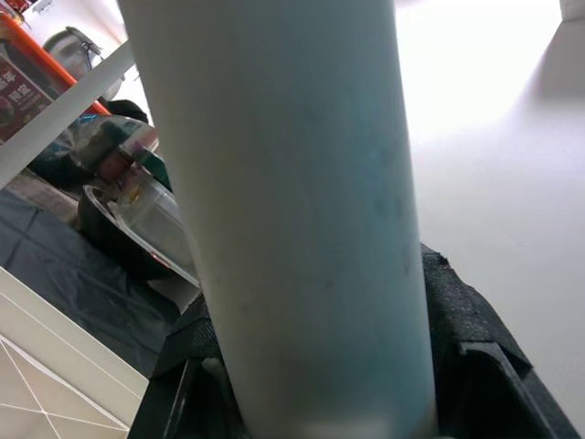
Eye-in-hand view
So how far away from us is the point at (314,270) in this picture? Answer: The range from the camera to the point at (314,270) is 5.3cm.
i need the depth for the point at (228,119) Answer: In camera coordinates, the point at (228,119) has a depth of 5.1cm.
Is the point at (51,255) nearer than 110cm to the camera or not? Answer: Yes
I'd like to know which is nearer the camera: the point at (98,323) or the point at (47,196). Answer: For the point at (98,323) versus the point at (47,196), closer to the camera is the point at (98,323).
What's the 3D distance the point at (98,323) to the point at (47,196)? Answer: Measured in 3D, the distance from the point at (98,323) to the point at (47,196) is 66.1cm.
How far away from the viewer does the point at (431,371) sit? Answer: The camera depth at the point at (431,371) is 6.1cm.
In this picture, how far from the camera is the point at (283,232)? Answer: In this image, the depth of the point at (283,232) is roughly 5.4cm.
